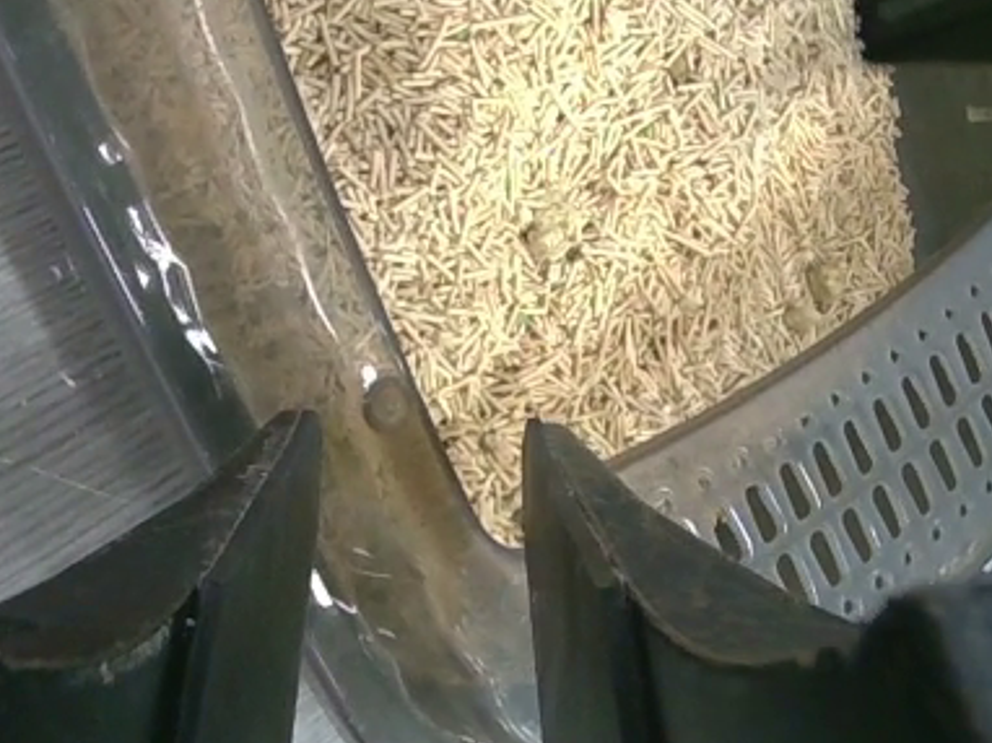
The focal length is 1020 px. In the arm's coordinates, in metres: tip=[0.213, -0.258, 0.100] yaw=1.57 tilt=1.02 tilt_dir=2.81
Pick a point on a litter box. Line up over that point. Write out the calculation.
Litter box: at (879, 468)
Spot straight below the gripper: (416, 435)
Gap right in the image ≈ 0.116 m
Gap up in the image ≈ -0.010 m
Image right, in the arm's axes = (cos(yaw), sin(yaw)) = (cos(1.57), sin(1.57)) = (0.001, 1.000)
Image up, in the arm's axes = (-sin(yaw), cos(yaw)) = (-1.000, 0.001)
Move = gap right × image right + gap up × image up = 0.116 × (0.001, 1.000) + (-0.010) × (-1.000, 0.001) = (0.010, 0.116) m
Target = tip + move = (0.213, -0.258) + (0.010, 0.116) = (0.223, -0.142) m
Length of the move = √(0.010² + 0.116²) = 0.116 m
Lined up before moving (within 0.02 m)? 0.116 ≥ 0.02, so no
